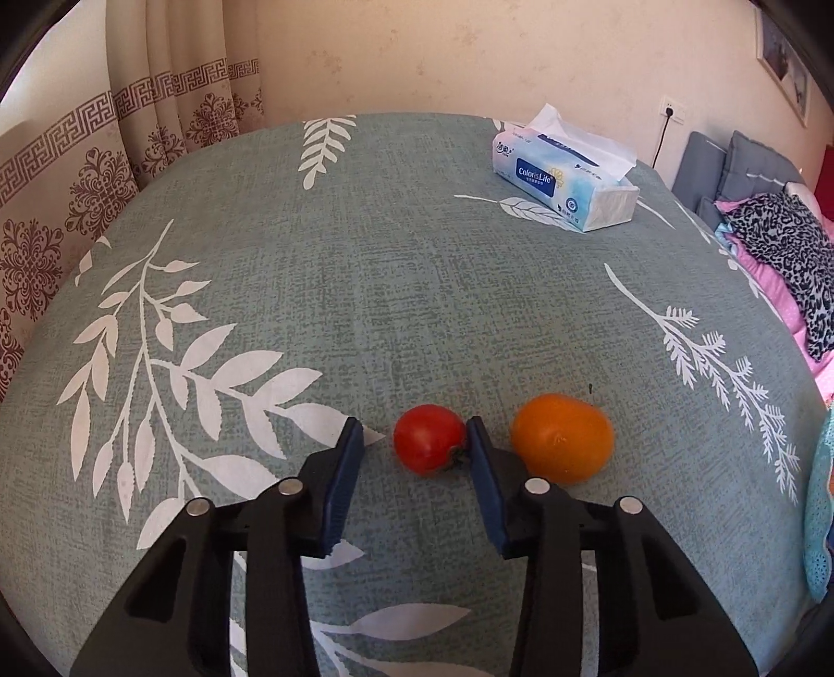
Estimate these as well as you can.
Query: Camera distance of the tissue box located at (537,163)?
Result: 233 mm
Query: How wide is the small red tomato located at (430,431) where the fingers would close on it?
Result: 23 mm
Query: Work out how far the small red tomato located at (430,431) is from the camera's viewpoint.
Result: 110 mm
